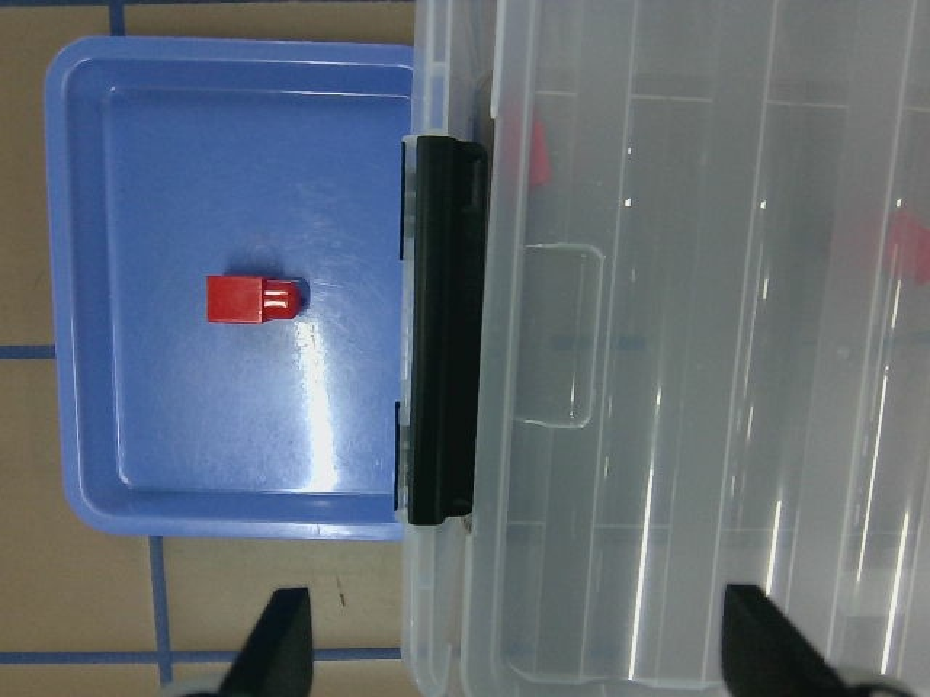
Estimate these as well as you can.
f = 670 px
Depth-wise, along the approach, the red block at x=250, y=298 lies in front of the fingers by twenty-nine centimetres.
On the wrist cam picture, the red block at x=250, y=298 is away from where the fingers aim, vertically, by six centimetres up.
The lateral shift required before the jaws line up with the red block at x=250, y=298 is fifteen centimetres left.
